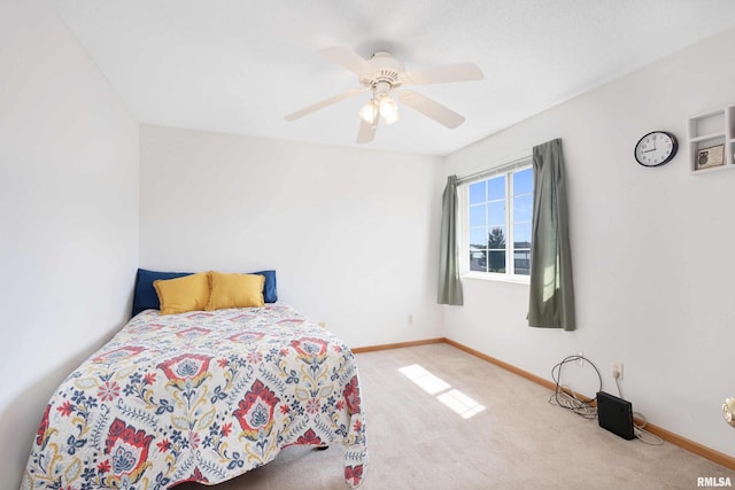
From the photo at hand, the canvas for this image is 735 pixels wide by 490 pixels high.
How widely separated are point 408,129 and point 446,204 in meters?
1.16

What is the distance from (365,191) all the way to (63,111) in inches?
106

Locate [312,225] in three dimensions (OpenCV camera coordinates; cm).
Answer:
(-60, -22, 368)

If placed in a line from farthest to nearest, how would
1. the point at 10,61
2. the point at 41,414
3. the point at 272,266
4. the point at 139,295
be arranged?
1. the point at 272,266
2. the point at 139,295
3. the point at 41,414
4. the point at 10,61

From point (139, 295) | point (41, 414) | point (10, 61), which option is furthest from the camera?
point (139, 295)

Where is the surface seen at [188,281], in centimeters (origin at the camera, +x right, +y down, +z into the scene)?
(-155, 32, 290)

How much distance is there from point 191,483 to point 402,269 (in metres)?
2.87

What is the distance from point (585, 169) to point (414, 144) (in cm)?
174

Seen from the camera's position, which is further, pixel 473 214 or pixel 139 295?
pixel 473 214

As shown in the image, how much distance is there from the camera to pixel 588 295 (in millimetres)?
2543

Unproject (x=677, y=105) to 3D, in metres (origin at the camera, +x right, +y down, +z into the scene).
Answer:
(1.88, -0.85, 2.03)

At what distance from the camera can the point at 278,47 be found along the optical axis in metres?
1.93

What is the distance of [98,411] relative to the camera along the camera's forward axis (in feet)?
4.52

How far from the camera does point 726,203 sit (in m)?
1.83

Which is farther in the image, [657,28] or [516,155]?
[516,155]

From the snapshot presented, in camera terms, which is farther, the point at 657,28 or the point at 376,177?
the point at 376,177

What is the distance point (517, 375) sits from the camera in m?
3.11

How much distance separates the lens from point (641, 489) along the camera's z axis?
164cm

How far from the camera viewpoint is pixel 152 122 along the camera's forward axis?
307 centimetres

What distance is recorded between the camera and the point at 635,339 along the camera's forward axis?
88.0 inches

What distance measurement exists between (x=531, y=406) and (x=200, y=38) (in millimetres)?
3271

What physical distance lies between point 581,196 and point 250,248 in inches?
119

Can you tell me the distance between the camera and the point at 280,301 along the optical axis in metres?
3.49
